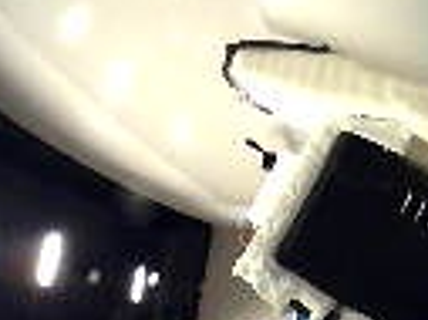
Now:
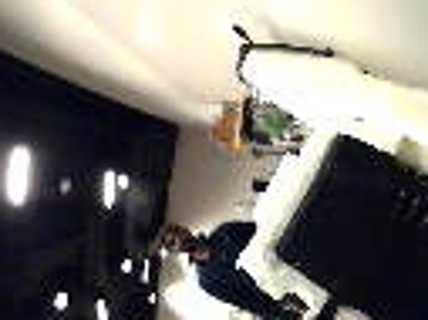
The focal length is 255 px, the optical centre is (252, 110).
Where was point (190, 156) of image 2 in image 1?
[223, 257]
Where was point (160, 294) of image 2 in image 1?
out of view
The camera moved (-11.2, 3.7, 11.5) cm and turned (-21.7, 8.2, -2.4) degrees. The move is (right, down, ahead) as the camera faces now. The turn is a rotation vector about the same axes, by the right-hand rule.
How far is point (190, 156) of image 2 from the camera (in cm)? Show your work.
Same point in image 1: (223, 257)
Lens distortion: too large to triangulate
Depth ~ 611.2 cm
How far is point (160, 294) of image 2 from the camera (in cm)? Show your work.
Same point in image 1: out of view, so can't triangulate
Depth ~ 567.4 cm
